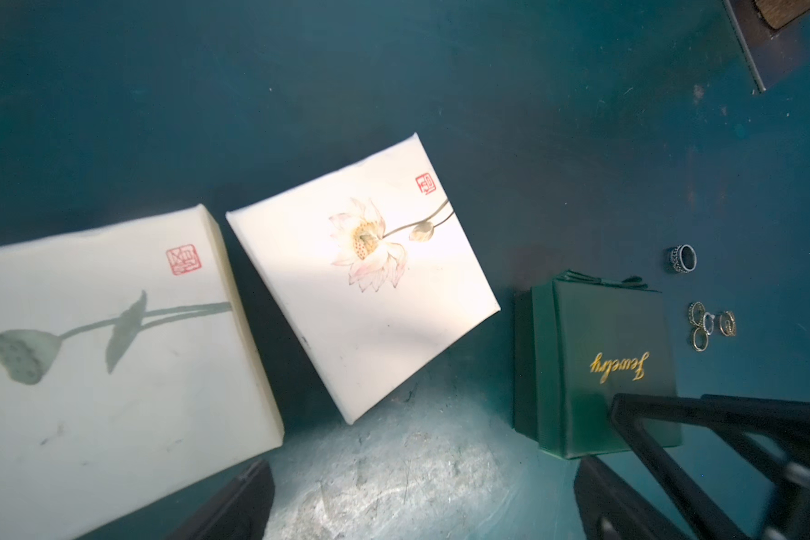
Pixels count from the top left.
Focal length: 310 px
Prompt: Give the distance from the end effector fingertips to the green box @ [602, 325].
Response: 12.3 cm

